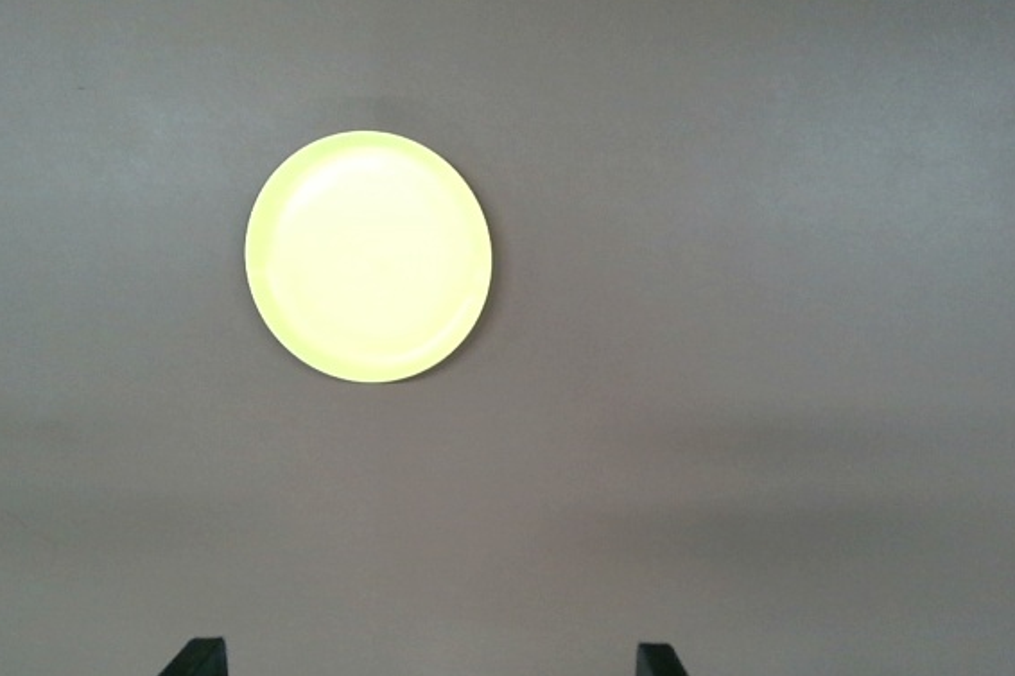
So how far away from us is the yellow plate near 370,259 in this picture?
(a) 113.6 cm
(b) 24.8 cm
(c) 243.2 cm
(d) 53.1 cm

d

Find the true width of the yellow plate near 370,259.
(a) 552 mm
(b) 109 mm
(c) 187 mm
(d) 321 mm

c

